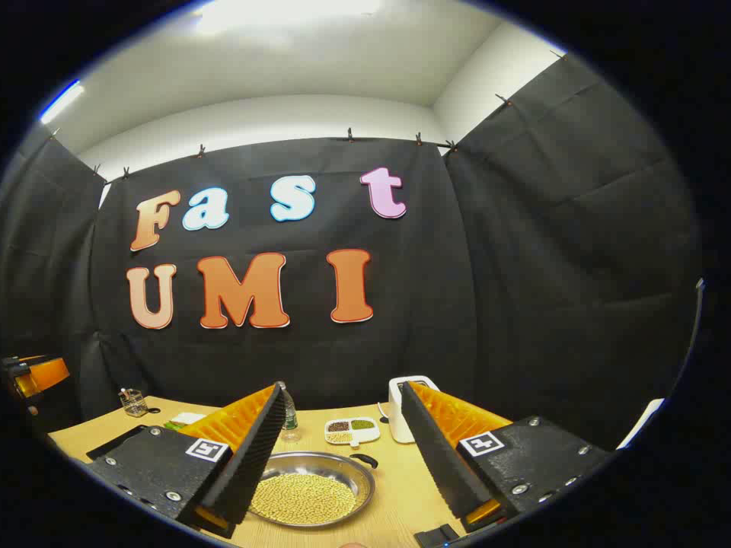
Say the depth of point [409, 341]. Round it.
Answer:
39 inches.
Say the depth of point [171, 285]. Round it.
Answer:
30 inches.
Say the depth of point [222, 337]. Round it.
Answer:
33 inches.
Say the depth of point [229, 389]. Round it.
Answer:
32 inches.
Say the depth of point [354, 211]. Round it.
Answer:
42 inches.
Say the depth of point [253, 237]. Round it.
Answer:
37 inches.
